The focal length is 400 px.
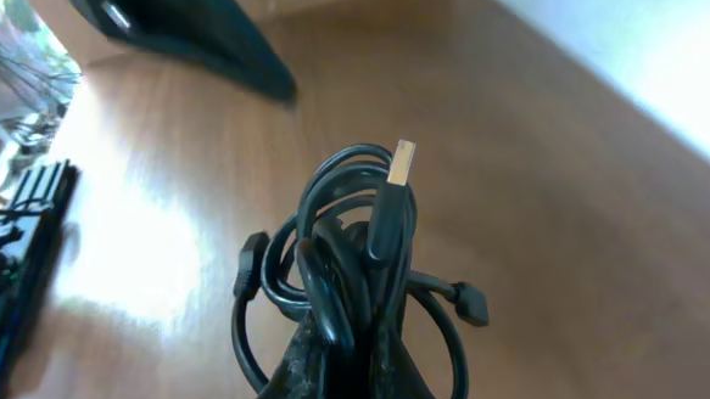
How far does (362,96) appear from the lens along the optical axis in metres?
0.590

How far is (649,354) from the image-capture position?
1.002ft

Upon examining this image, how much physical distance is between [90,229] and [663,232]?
62.7cm

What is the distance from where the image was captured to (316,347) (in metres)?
0.074

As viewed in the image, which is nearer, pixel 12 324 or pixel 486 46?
pixel 12 324

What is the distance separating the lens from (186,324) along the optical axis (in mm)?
379

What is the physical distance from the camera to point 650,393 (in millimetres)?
288

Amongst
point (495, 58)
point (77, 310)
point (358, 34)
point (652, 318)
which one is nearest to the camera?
point (652, 318)

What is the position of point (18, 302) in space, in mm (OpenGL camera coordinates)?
(-345, -106, -406)

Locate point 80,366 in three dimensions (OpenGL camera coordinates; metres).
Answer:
(-0.253, -0.154, -0.365)

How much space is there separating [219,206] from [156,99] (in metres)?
0.312

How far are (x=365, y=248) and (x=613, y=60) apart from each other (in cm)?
57.0

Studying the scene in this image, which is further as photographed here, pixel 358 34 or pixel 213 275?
pixel 358 34

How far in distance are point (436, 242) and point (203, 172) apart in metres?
0.317

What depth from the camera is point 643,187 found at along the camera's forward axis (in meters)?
0.409

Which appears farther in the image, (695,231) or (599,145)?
(599,145)

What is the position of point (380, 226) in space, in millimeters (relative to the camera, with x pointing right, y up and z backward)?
(7, -8, -112)

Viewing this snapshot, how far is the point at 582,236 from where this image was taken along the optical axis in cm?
38.2

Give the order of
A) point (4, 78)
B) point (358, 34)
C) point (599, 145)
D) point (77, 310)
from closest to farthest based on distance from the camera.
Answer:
point (77, 310) → point (599, 145) → point (358, 34) → point (4, 78)

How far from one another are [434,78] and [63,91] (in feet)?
8.020

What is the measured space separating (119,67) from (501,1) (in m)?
0.747

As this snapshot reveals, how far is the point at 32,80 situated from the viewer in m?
2.117

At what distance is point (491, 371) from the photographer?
313 mm
